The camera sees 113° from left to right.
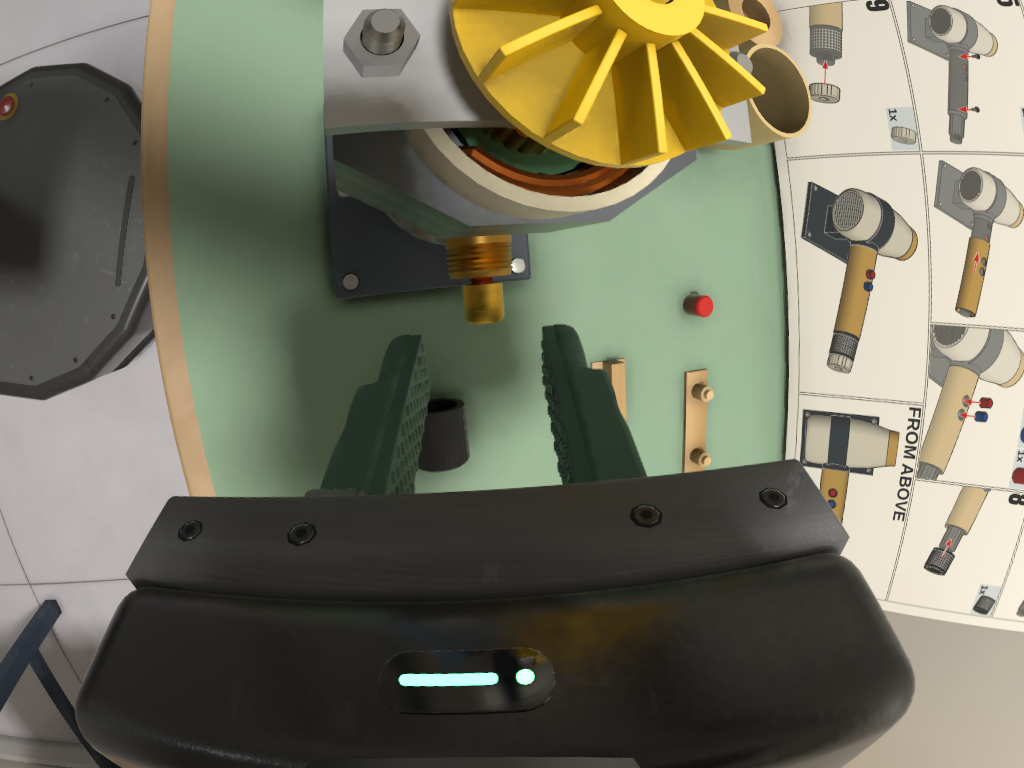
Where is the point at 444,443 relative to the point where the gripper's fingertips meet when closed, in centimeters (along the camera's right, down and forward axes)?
(-2.1, 3.4, 5.9)

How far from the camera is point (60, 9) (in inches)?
23.54

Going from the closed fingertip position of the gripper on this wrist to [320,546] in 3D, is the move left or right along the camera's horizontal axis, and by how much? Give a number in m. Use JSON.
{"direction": "left", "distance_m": 0.019}

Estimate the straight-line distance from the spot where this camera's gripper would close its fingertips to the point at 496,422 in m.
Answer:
0.097

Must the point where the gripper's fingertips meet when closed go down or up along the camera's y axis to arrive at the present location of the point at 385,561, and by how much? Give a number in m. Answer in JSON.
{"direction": "down", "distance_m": 0.032}

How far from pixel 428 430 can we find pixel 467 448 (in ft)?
0.076

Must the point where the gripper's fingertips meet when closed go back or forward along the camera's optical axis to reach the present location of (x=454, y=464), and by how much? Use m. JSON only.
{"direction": "forward", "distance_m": 0.062}

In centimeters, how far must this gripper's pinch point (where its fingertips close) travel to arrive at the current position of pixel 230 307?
12.7

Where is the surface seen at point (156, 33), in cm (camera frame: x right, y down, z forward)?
(-16.8, -16.6, 16.5)

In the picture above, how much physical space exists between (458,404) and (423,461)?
30 millimetres

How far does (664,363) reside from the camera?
0.281 metres

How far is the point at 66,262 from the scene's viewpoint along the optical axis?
1.848 ft

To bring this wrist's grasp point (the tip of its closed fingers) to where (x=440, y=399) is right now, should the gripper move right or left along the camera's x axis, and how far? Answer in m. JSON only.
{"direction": "left", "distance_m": 0.025}

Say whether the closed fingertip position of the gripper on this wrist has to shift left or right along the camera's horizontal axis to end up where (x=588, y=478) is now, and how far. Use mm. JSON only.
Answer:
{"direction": "right", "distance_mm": 23}

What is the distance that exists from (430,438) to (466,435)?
19mm

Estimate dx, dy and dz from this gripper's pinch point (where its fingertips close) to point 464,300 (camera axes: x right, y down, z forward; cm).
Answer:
(-0.5, -1.6, -1.2)

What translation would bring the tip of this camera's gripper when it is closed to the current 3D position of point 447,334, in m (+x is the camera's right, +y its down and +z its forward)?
(-0.021, -0.015, 0.077)

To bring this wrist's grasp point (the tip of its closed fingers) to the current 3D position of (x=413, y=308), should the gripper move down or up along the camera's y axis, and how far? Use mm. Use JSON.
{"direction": "up", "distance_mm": 26}

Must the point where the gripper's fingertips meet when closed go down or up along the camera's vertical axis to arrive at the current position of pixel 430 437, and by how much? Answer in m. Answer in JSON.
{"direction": "down", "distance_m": 0.031}

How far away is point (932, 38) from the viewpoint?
0.180 metres
